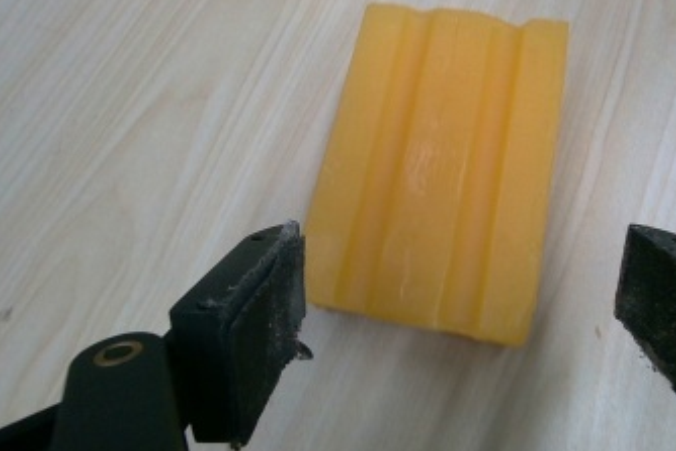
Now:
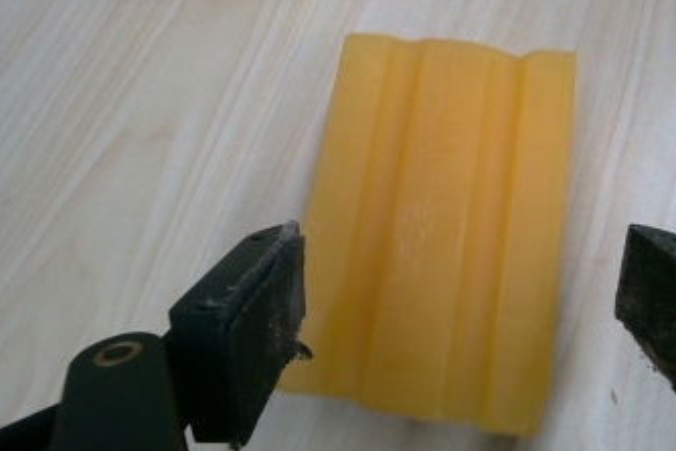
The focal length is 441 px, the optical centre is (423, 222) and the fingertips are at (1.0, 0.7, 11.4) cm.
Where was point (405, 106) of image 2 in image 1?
[416, 64]
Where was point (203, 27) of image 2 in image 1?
[239, 3]
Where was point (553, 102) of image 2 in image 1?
[547, 62]
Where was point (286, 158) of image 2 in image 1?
[308, 119]
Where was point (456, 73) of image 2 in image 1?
[462, 39]
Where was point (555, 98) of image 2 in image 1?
[548, 59]
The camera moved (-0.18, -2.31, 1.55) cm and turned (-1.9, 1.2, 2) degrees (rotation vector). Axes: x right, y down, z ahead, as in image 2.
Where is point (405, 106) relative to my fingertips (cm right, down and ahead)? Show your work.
Same point in image 1: (416, 64)
Lens distortion: small
With the camera's turn undone = (416, 64) rotated by (1.9, -1.2, -2) degrees = (401, 48)
Disparity in y = 48 - 106 = -58 px
Pixels from centre = 48 - 222 = -174 px
Depth = (focal length * move down - pixels from centre * move ahead) / disparity = (441 * (-2.31) - (-174) * 1.55) / (-58) = (-1018.71 - (-269.7)) / (-58) = -749.01 / (-58) = 12.9 cm
Right of the camera = (x - centre x) * depth / focal length = (405 - 423) * 12.9 / 441 = -0.5 cm
Down from the camera = (y - centre y) * depth / focal length = (106 - 222) * 12.9 / 441 = -3.4 cm
From the fingertips = (right, down, depth) - fingertips = (-0.5, -3.4, 12.9) - (1.0, 0.7, 11.4) = (-1.5, -4.1, 1.5) cm
If I closed now, would that point be between the fingertips? no
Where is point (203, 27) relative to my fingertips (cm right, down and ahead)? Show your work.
Same point in image 1: (239, 3)
Lens distortion: small
With the camera's turn undone = (239, 3) rotated by (1.9, -1.2, -2) degrees = (217, -11)
Disparity in y = -11 - 27 = -38 px
Pixels from centre = -11 - 222 = -233 px
Depth = (focal length * move down - pixels from centre * move ahead) / disparity = (441 * (-2.31) - (-233) * 1.55) / (-38) = (-1018.71 - (-361.15)) / (-38) = -657.56 / (-38) = 17.3 cm
Right of the camera ≈ -8.7 cm
Down from the camera ≈ -7.8 cm
From the fingertips = (right, down, depth) - fingertips = (-8.7, -7.8, 17.3) - (1.0, 0.7, 11.4) = (-9.7, -8.5, 5.9) cm
If I closed now, would that point be between the fingertips? no
